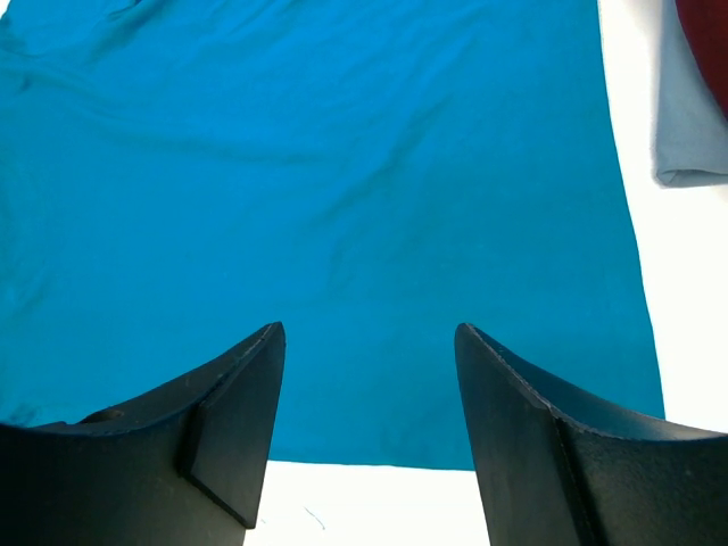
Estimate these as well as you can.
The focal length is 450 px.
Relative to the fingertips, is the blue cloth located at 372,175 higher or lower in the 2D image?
higher

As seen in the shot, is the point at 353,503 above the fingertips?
no

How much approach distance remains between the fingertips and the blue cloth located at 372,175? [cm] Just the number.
19.2

